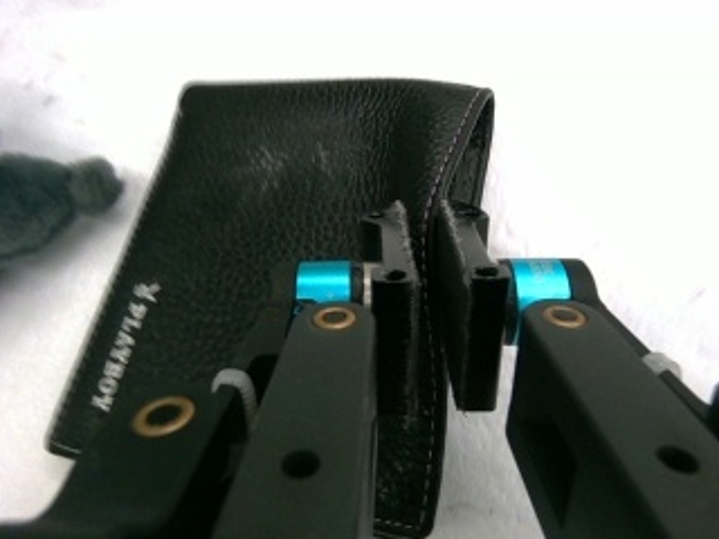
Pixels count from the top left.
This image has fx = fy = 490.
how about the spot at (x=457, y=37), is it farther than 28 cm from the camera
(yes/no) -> no
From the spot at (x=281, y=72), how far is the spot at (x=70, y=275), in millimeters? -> 95 mm
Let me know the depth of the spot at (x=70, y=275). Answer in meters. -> 0.150 m
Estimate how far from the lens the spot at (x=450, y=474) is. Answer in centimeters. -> 11.2 cm
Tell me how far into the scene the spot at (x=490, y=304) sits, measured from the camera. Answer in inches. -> 3.2 in
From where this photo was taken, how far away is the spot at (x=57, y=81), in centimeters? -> 18.8 cm
